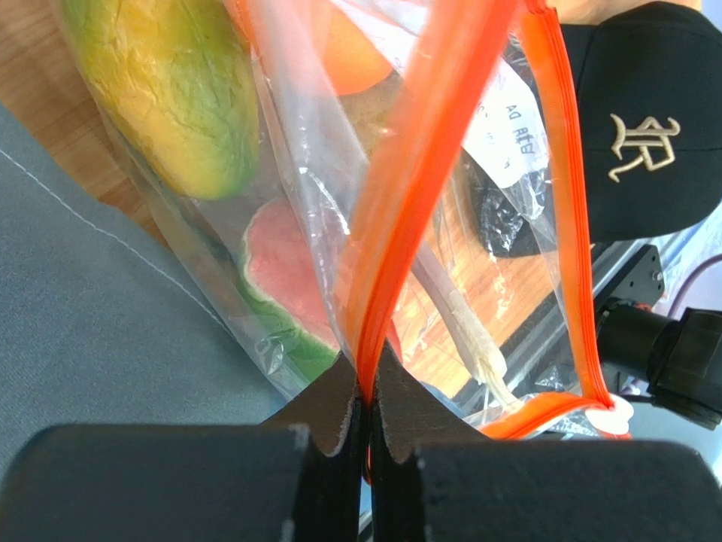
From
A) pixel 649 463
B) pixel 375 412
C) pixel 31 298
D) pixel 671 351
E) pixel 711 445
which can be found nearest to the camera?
pixel 649 463

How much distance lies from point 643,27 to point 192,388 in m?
0.359

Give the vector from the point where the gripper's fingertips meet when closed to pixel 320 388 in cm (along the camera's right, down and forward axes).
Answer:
(-1.0, 0.3, -5.3)

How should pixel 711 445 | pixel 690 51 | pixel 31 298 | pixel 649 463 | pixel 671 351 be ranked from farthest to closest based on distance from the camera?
pixel 711 445
pixel 671 351
pixel 690 51
pixel 31 298
pixel 649 463

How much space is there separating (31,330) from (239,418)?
72 millimetres

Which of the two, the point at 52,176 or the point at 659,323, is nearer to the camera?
the point at 52,176

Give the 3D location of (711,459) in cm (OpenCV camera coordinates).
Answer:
(53.7, 28.9, 72.8)

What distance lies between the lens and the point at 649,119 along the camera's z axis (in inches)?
12.21

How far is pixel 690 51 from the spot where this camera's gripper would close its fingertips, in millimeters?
315

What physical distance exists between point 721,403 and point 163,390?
0.383 meters

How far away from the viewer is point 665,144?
12.25 inches

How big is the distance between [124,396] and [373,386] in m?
0.078

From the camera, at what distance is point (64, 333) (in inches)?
5.00

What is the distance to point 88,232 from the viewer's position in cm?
15.3

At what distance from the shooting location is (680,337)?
0.383 metres

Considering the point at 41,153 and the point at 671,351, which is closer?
the point at 41,153

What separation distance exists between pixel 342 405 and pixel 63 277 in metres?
0.092

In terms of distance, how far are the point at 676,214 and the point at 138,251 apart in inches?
13.95

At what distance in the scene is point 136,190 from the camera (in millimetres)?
234

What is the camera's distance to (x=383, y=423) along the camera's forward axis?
0.080m

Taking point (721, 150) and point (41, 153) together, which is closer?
point (41, 153)

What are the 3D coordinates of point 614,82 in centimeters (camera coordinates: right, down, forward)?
(16.7, -12.4, 31.6)

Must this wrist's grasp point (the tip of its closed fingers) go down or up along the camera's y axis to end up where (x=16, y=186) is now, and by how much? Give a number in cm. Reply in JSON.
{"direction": "up", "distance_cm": 4.4}

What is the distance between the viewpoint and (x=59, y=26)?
8.11 inches

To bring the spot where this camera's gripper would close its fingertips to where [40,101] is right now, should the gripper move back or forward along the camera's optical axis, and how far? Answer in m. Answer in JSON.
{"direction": "forward", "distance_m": 0.060}

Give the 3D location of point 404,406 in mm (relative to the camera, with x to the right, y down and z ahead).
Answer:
(8, 24, 87)

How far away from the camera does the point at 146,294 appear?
0.523 ft
